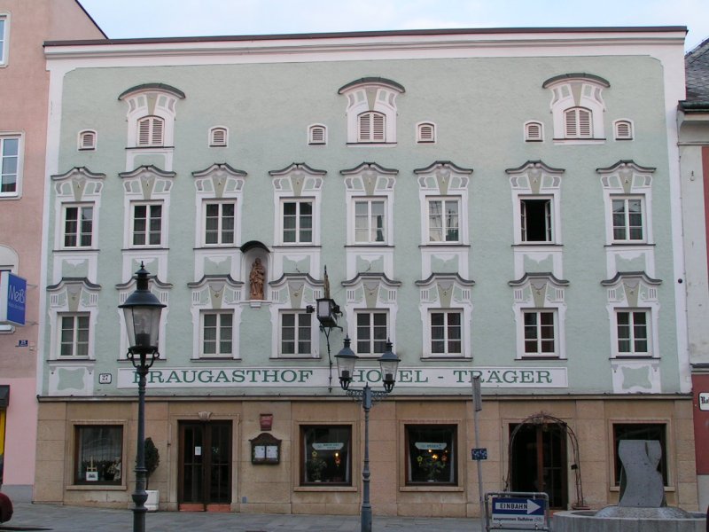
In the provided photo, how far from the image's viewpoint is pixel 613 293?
90.5 ft

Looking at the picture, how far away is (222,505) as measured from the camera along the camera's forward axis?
2745cm

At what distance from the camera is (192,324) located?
28.1 meters

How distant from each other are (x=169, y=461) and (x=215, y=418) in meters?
1.73

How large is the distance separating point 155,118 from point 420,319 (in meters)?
9.73

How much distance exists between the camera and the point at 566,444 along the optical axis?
27.1 m

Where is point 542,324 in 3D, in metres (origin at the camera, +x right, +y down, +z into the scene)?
(5.22, 1.61, 27.72)

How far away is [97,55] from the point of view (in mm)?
29562

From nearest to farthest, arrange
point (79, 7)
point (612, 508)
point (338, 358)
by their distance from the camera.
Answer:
1. point (612, 508)
2. point (338, 358)
3. point (79, 7)

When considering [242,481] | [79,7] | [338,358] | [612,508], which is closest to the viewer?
[612,508]

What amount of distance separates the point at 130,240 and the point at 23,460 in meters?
6.83

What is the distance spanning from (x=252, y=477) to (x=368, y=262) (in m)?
6.75

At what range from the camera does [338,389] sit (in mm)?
27578

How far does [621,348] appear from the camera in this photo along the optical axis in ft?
90.1

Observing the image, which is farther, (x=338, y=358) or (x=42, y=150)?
(x=42, y=150)

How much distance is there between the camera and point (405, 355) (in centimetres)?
2764

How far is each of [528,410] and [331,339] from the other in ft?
18.9

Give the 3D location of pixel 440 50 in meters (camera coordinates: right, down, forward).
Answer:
(2.47, -6.24, 28.89)

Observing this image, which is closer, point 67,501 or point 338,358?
point 338,358

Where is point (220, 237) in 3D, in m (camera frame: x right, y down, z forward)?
(-3.83, -0.82, 28.53)

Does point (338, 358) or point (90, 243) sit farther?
point (90, 243)

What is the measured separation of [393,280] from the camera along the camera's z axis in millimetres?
27875

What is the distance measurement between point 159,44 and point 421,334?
450 inches
